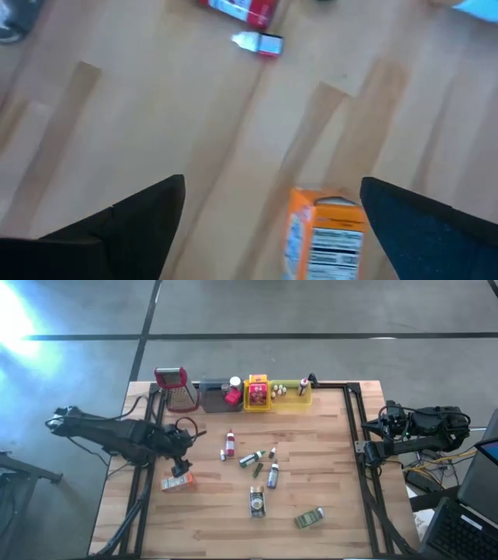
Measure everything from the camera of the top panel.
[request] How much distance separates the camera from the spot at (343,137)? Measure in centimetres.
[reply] 25.3 centimetres
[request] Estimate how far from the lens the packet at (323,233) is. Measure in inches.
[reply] 6.8 inches
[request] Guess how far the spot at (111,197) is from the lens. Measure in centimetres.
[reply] 23.9 centimetres
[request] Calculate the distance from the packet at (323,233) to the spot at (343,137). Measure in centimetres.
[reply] 11.2 centimetres
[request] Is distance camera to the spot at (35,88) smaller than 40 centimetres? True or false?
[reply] True
